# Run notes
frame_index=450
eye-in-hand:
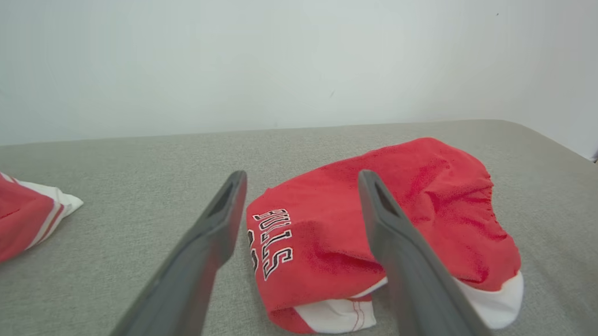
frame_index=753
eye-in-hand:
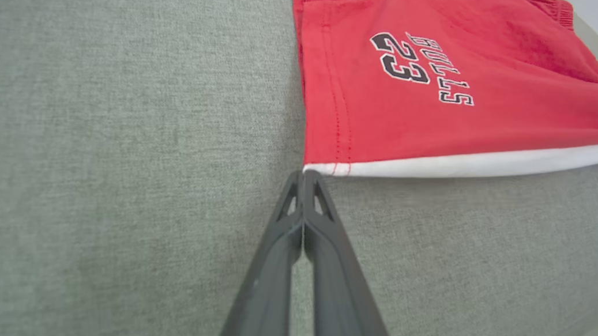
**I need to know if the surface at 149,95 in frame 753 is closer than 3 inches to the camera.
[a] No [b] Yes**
a

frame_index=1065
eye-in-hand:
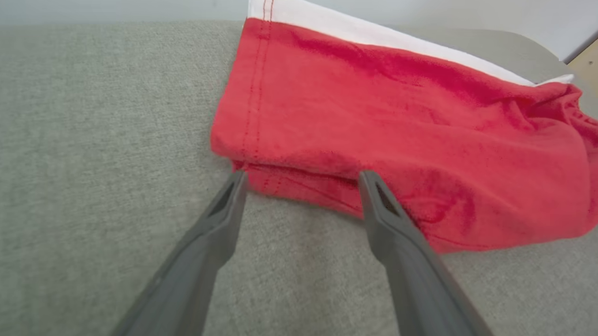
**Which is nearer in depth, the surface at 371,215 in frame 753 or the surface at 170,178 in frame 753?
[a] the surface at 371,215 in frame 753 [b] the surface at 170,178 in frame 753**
b

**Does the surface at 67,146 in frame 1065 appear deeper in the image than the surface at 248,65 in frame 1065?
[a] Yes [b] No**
b

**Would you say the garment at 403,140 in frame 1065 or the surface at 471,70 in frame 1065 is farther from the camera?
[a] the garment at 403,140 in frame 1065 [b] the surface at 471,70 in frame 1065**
b

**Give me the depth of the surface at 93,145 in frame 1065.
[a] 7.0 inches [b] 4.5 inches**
b

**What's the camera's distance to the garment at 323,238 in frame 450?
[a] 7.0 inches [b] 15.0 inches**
a

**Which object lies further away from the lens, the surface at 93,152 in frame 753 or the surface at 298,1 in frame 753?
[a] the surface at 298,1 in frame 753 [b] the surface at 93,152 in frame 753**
a

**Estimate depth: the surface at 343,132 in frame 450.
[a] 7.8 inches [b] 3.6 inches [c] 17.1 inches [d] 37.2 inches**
c

